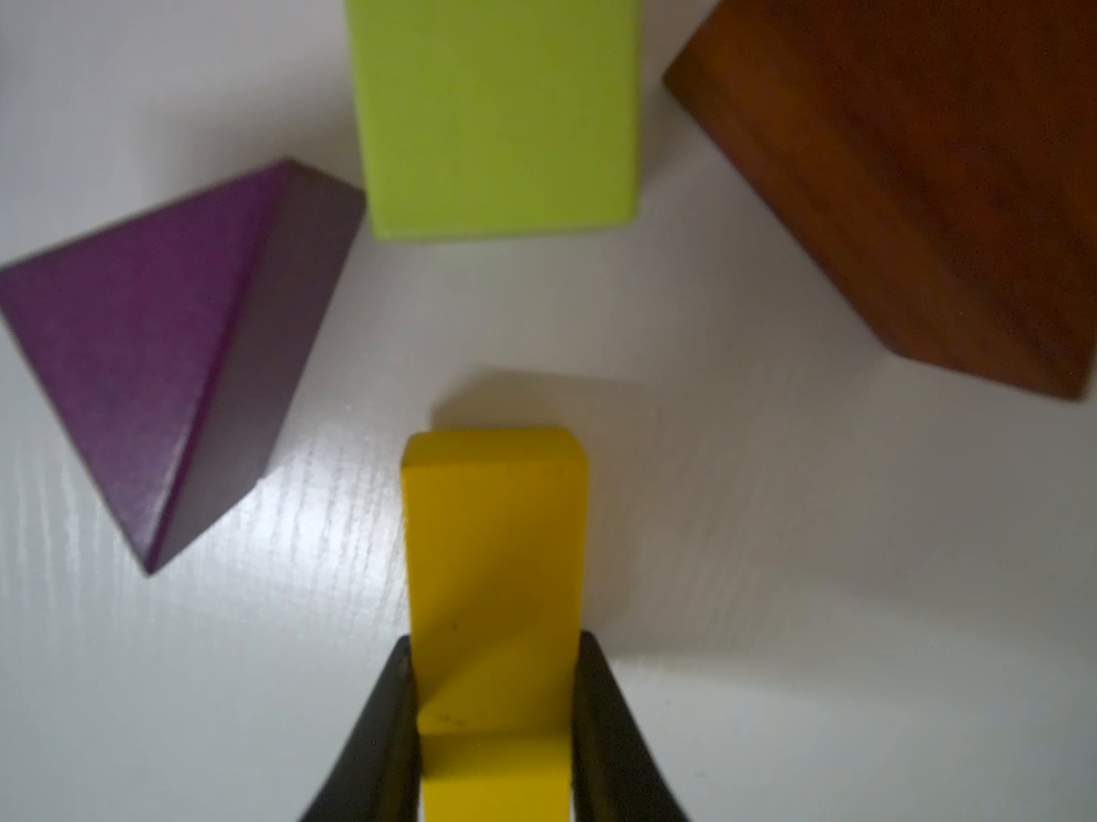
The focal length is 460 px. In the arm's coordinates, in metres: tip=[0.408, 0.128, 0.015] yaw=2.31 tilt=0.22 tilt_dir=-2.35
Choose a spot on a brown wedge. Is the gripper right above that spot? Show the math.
Brown wedge: at (925, 179)
Going straight down, the gripper lands at: (490, 666)
Error right in the picture ~ 0.053 m
Error up in the picture ~ 0.083 m
Picture right, in the arm's axes = (cos(yaw), sin(yaw)) = (cos(2.31), sin(2.31)) = (-0.674, 0.739)
Picture up, in the arm's axes = (-sin(yaw), cos(yaw)) = (-0.739, -0.674)
Move = error right * picture right + error up * picture up = 0.053 * (-0.674, 0.739) + 0.083 * (-0.739, -0.674) = (-0.097, -0.017) m
Target = tip + move = (0.408, 0.128) + (-0.097, -0.017) = (0.311, 0.111) m
Length of the move = sqrt((-0.097)**2 + (-0.017)**2) = 0.098 m
Lined up (within 0.02 m)? 0.098 >= 0.02, so no
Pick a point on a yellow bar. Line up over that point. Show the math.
Yellow bar: at (493, 533)
Going straight down, the gripper lands at: (490, 666)
Error right in the picture ~ 0.001 m
Error up in the picture ~ 0.035 m
Picture right, in the arm's axes = (cos(yaw), sin(yaw)) = (cos(2.31), sin(2.31)) = (-0.674, 0.739)
Picture up, in the arm's axes = (-sin(yaw), cos(yaw)) = (-0.739, -0.674)
Move = error right * picture right + error up * picture up = 0.001 * (-0.674, 0.739) + 0.035 * (-0.739, -0.674) = (-0.027, -0.023) m
Target = tip + move = (0.408, 0.128) + (-0.027, -0.023) = (0.381, 0.105) m
Length of the move = sqrt((-0.027)**2 + (-0.023)**2) = 0.035 m
Lined up to begin with (within 0.02 m)? 0.035 >= 0.02, so no
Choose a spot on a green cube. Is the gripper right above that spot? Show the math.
Green cube: at (493, 114)
Going straight down, the gripper lands at: (490, 666)
Error right in the picture ~ 0.001 m
Error up in the picture ~ 0.089 m
Picture right, in the arm's axes = (cos(yaw), sin(yaw)) = (cos(2.31), sin(2.31)) = (-0.674, 0.739)
Picture up, in the arm's axes = (-sin(yaw), cos(yaw)) = (-0.739, -0.674)
Move = error right * picture right + error up * picture up = 0.001 * (-0.674, 0.739) + 0.089 * (-0.739, -0.674) = (-0.066, -0.059) m
Target = tip + move = (0.408, 0.128) + (-0.066, -0.059) = (0.342, 0.069) m
Length of the move = sqrt((-0.066)**2 + (-0.059)**2) = 0.089 m
Lined up (within 0.02 m)? 0.089 >= 0.02, so no
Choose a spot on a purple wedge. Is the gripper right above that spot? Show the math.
Purple wedge: at (142, 370)
Going straight down, the gripper lands at: (490, 666)
Error right in the picture ~ -0.045 m
Error up in the picture ~ 0.062 m
Picture right, in the arm's axes = (cos(yaw), sin(yaw)) = (cos(2.31), sin(2.31)) = (-0.674, 0.739)
Picture up, in the arm's axes = (-sin(yaw), cos(yaw)) = (-0.739, -0.674)
Move = error right * picture right + error up * picture up = -0.045 * (-0.674, 0.739) + 0.062 * (-0.739, -0.674) = (-0.015, -0.075) m
Target = tip + move = (0.408, 0.128) + (-0.015, -0.075) = (0.393, 0.053) m
Length of the move = sqrt((-0.015)**2 + (-0.075)**2) = 0.076 m
Lined up (within 0.02 m)? 0.076 >= 0.02, so no
